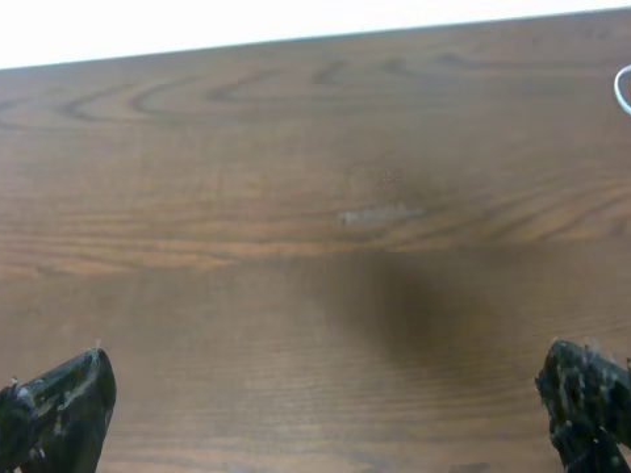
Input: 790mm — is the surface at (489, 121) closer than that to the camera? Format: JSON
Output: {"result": true}
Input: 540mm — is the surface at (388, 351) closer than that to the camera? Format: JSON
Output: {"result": true}
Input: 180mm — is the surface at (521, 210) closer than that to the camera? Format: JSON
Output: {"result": false}
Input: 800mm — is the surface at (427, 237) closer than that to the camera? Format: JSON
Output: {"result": true}
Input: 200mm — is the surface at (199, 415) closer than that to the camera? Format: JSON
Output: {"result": false}
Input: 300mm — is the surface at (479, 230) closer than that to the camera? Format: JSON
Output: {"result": false}
